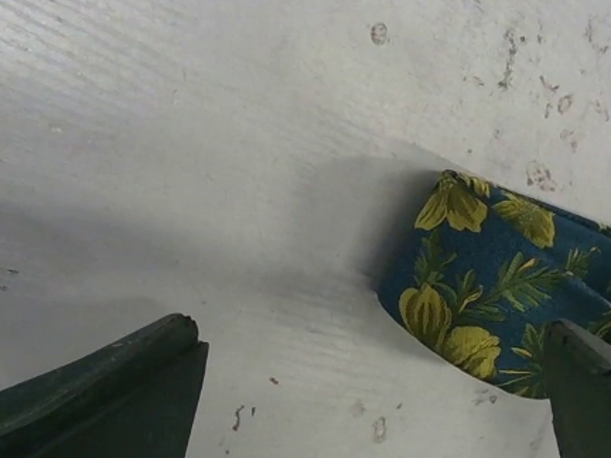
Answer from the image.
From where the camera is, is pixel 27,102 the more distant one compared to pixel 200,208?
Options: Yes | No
No
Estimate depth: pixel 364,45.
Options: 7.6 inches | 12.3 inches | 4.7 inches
7.6 inches
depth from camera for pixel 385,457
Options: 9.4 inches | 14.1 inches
9.4 inches
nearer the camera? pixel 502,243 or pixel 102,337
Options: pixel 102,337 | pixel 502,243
pixel 102,337
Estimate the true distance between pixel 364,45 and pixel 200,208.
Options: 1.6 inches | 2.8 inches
2.8 inches
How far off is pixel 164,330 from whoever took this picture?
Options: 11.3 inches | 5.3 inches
5.3 inches
